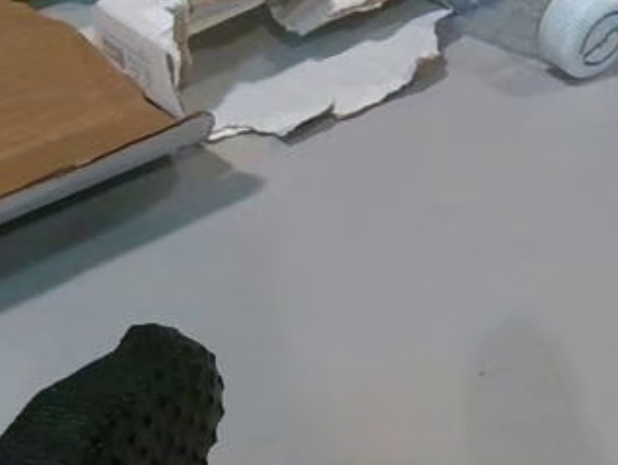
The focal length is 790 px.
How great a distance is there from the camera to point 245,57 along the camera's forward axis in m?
0.283

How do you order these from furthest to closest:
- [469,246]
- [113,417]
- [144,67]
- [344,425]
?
1. [144,67]
2. [469,246]
3. [344,425]
4. [113,417]

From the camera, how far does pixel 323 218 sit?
0.221 m

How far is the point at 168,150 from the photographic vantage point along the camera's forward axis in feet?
0.733

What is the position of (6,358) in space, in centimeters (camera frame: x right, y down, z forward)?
(-7.1, 3.0, 19.6)

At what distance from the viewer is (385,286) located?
19.5cm

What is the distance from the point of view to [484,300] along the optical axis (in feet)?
0.612

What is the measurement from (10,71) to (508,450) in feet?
0.665

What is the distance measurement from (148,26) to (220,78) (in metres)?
0.031

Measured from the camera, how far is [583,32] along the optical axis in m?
0.247

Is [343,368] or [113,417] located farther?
[343,368]

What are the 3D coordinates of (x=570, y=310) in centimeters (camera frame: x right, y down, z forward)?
(6.2, 1.8, 17.9)

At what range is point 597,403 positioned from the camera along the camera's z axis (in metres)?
0.159

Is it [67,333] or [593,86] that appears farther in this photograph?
[593,86]

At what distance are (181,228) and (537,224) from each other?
0.098m

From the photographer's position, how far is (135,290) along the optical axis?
0.208 meters

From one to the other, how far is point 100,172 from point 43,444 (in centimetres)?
15.7

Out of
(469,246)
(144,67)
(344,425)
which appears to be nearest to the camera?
(344,425)

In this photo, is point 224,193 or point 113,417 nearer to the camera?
point 113,417

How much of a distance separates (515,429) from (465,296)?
0.040m

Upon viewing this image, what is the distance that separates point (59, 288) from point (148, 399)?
0.142 meters

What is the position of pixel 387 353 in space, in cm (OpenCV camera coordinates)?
(1.8, 2.8, 17.9)

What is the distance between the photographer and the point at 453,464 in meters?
0.154
